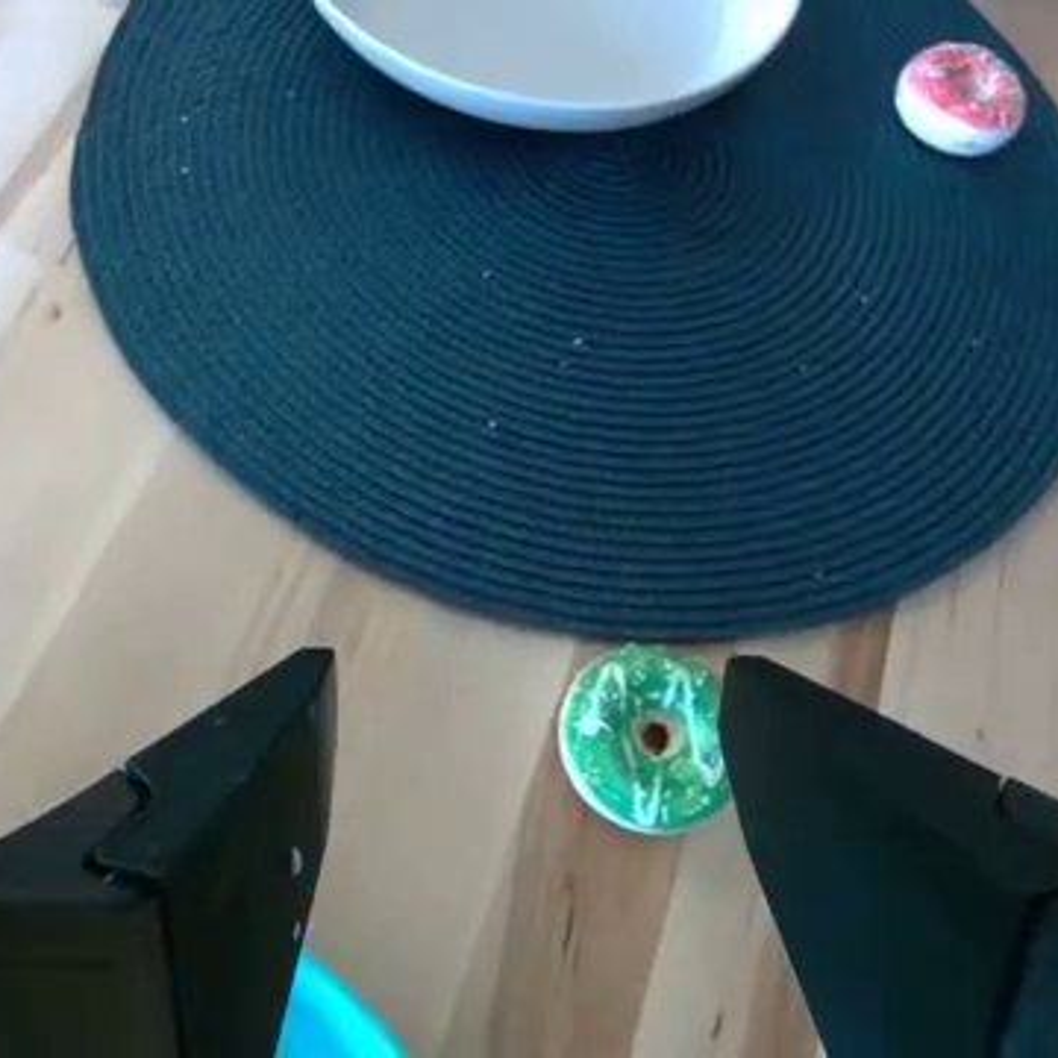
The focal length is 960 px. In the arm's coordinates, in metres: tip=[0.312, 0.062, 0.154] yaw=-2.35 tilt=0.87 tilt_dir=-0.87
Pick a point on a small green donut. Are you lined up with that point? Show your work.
Small green donut: pixel (648, 733)
Where the gripper would land if it went straight down: (447, 911)
Gap right in the picture ~ 0.051 m
Gap up in the picture ~ 0.042 m
Picture right, in the arm's axes = (cos(yaw), sin(yaw)) = (cos(-2.35), sin(-2.35)) = (-0.703, -0.711)
Picture up, in the arm's axes = (-sin(yaw), cos(yaw)) = (0.711, -0.703)
Move = gap right * picture right + gap up * picture up = 0.051 * (-0.703, -0.711) + 0.042 * (0.711, -0.703) = (-0.006, -0.066) m
New position = tip + move = (0.312, 0.062) + (-0.006, -0.066) = (0.306, -0.004) m
Distance to move = sqrt((-0.006)**2 + (-0.066)**2) = 0.066 m
Lined up (within 0.02 m)? 0.066 >= 0.02, so no
